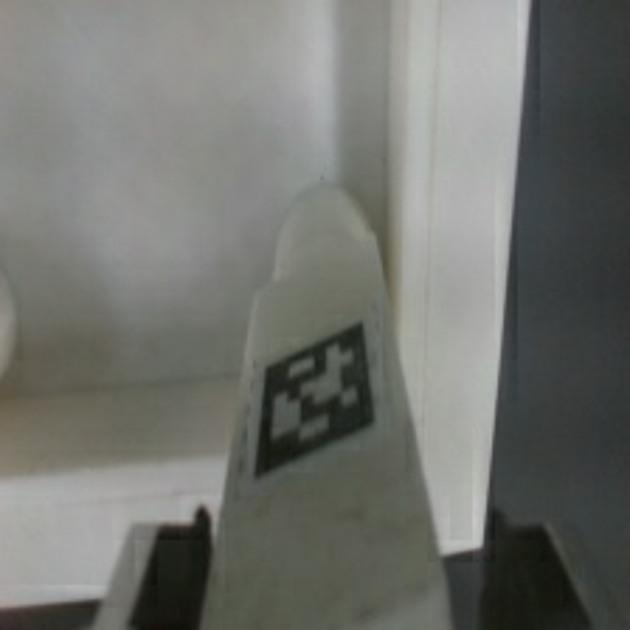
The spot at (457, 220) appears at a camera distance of 112 millimetres.
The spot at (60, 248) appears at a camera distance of 136 millimetres.
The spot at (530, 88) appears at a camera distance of 132 millimetres.
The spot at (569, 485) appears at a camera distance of 167 millimetres.
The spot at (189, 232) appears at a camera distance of 136 millimetres.
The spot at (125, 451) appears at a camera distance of 129 millimetres.
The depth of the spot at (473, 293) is 117 millimetres.
